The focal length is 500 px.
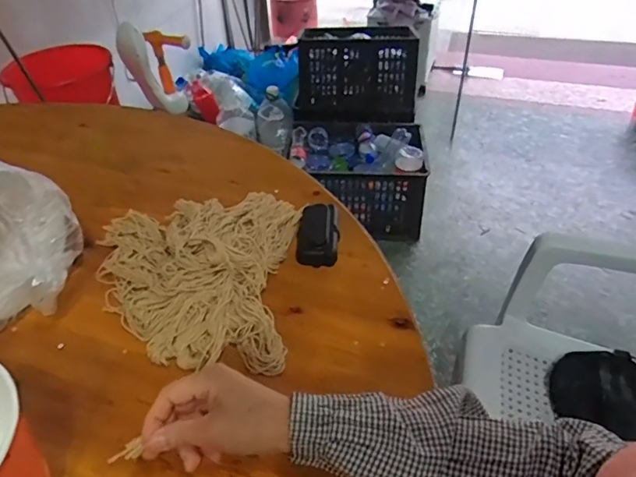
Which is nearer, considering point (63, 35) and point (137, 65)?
point (137, 65)

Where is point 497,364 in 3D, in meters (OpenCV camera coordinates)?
(0.328, 0.230, 0.908)

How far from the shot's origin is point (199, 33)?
264.4 cm

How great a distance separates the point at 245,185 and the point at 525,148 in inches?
72.26

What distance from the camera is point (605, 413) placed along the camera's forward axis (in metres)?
0.858

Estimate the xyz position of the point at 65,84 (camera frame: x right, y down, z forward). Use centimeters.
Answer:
(-73.7, -45.0, 145.3)

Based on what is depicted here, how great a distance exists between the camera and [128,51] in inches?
57.26

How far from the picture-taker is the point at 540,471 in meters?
0.362

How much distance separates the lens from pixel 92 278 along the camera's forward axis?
0.607m

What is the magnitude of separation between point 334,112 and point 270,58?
2.075 feet

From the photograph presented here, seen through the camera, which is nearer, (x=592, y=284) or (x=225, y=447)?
(x=225, y=447)

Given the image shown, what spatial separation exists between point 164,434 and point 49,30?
192.7 cm

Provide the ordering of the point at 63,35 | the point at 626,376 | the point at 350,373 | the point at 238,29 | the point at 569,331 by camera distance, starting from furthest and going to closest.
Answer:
the point at 238,29 > the point at 63,35 > the point at 569,331 > the point at 626,376 > the point at 350,373

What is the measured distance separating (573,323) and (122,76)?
72.39 inches

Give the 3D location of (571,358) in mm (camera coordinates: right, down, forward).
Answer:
(462, 219, 906)

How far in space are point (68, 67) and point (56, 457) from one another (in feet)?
4.318

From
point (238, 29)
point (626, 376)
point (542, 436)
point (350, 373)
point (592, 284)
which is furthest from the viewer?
point (238, 29)

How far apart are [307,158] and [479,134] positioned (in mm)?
939

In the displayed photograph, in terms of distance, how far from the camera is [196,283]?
53.8 centimetres

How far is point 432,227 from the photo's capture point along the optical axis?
6.279ft

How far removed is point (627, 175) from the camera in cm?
205.6

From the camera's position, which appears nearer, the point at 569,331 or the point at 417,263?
the point at 569,331

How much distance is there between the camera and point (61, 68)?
1.446 m
